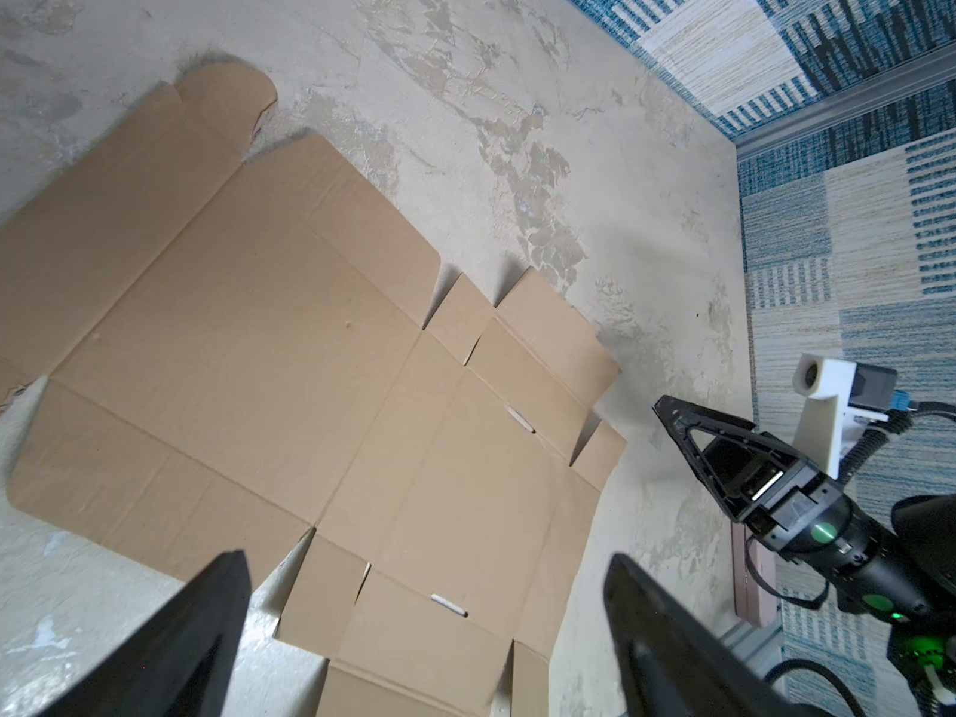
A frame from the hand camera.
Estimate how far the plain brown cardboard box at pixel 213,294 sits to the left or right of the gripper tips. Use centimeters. 11.7 centimeters to the left
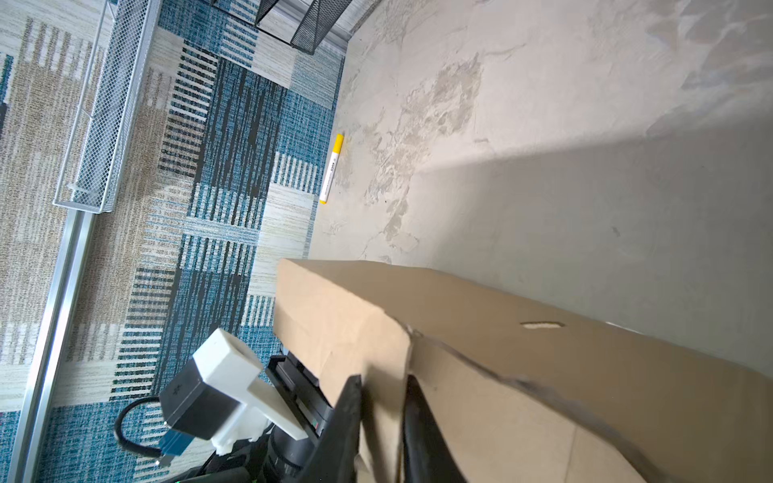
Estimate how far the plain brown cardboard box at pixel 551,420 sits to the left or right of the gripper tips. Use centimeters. 4.2 centimeters to the right
